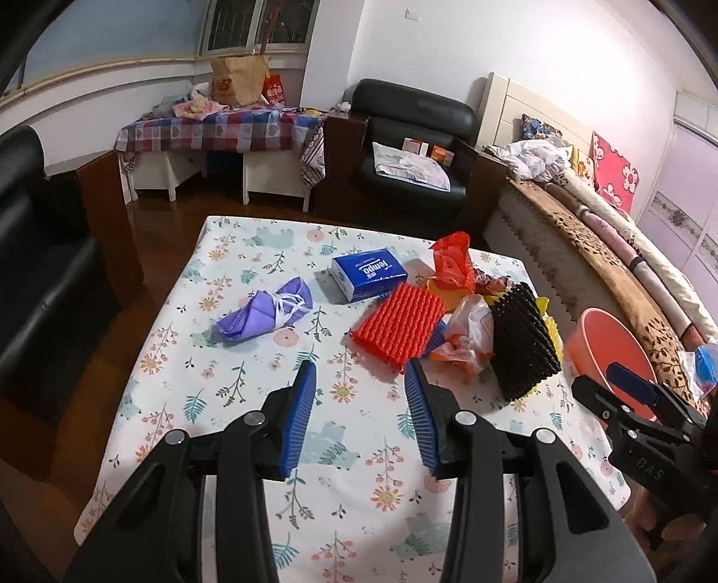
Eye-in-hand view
Question: How much distance separates the camera from point x=461, y=490? A rough figure will do.
Answer: 53 mm.

Question: Taking point x=369, y=315 as the reference, how far behind it is point x=289, y=229 in depth? A rough figure will do.
Answer: Point x=289, y=229 sits 73 mm further back.

Question: I want to know how far point x=439, y=271 is from the camera. A rough figure will do.
Answer: About 353 mm from the camera.

